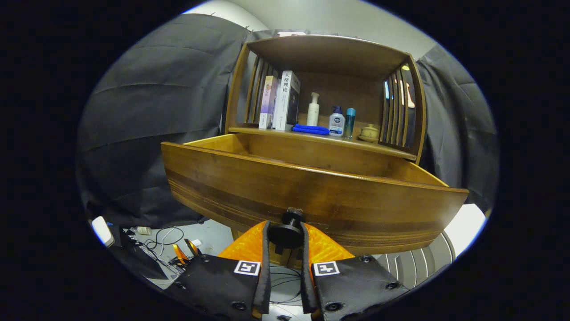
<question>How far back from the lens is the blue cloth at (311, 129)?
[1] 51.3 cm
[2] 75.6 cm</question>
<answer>1</answer>
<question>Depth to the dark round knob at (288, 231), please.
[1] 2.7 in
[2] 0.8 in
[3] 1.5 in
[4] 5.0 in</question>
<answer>4</answer>
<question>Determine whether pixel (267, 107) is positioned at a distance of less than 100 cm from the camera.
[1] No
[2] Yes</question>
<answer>2</answer>
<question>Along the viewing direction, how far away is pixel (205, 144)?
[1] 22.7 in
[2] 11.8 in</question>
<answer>2</answer>
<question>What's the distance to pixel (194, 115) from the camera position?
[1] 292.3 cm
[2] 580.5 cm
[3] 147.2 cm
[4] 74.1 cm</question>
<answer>4</answer>
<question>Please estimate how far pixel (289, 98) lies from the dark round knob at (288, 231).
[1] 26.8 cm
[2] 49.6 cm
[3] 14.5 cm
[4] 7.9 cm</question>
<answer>2</answer>
